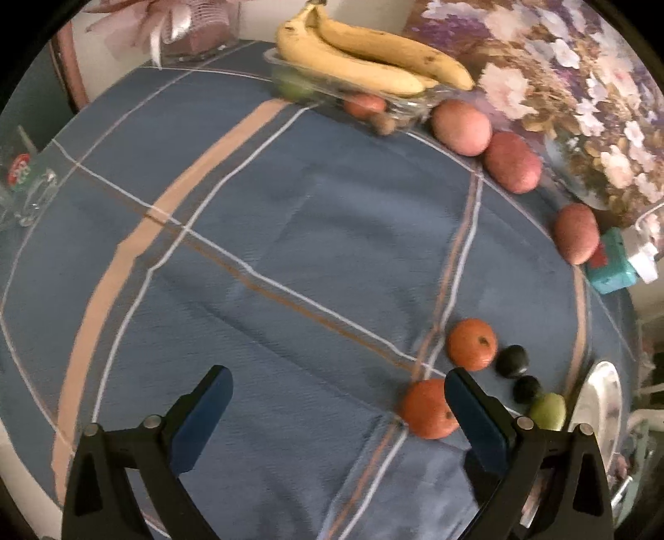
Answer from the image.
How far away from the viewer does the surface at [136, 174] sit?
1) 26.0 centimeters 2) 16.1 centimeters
2
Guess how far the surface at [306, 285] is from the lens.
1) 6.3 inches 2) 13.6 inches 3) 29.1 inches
1
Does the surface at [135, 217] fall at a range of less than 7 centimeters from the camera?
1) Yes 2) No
2
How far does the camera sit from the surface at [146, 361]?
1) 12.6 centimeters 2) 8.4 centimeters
1
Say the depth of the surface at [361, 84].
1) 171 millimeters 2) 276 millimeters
1
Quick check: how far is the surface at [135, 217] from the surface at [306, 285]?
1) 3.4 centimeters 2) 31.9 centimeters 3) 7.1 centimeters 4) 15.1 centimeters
4
